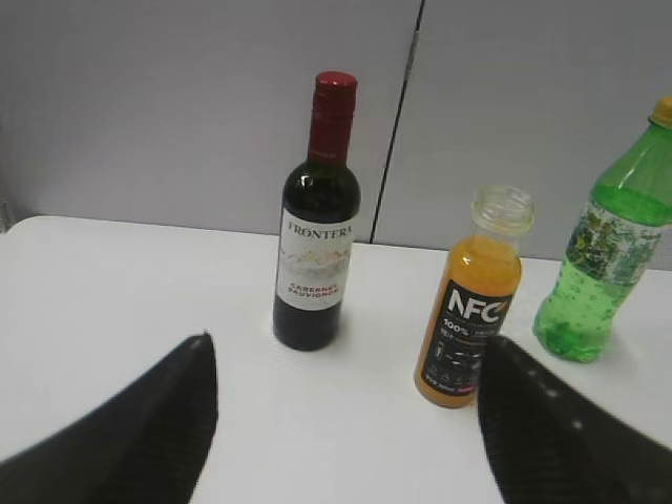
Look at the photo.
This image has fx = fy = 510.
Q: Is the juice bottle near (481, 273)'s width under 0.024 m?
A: No.
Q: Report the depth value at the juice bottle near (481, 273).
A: About 35.4 cm.
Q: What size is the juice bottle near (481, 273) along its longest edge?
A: About 18.3 cm.
